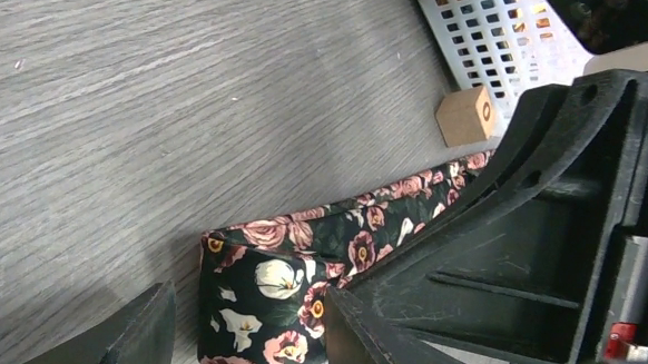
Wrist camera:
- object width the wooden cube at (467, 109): 39 mm
